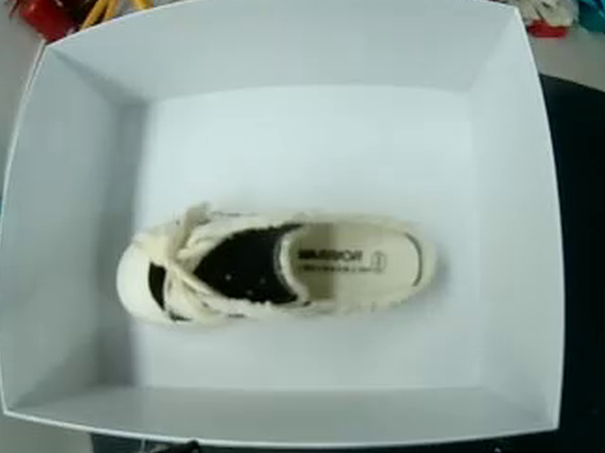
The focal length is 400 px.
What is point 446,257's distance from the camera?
33.6 cm

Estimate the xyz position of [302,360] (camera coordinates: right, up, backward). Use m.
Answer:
(-0.001, -0.115, -0.328)

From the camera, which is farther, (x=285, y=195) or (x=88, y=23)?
(x=88, y=23)

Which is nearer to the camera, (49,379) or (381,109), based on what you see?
(49,379)

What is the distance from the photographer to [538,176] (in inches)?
8.65

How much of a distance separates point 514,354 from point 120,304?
0.35 metres

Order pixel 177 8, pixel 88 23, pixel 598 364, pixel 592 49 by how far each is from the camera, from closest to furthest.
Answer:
pixel 177 8, pixel 598 364, pixel 88 23, pixel 592 49

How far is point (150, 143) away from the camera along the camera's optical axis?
0.39m

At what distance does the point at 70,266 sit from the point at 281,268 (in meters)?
0.21

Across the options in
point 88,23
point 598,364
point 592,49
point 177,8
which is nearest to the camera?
point 177,8

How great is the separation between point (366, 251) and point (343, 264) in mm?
21

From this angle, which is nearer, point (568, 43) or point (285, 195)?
point (285, 195)

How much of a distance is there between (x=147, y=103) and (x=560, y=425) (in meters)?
0.55

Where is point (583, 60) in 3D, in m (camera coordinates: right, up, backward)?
(1.095, 0.771, -1.238)

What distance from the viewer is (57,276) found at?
0.30m

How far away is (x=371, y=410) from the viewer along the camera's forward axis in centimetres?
25.2

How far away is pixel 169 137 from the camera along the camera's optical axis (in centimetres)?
38.7

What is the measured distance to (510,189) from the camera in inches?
10.54

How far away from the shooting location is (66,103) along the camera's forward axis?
1.019 ft

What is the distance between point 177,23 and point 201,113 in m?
0.12

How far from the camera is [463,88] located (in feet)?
1.20

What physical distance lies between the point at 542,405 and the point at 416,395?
11.9 centimetres

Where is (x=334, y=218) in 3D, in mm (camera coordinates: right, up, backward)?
(23, 6, -292)
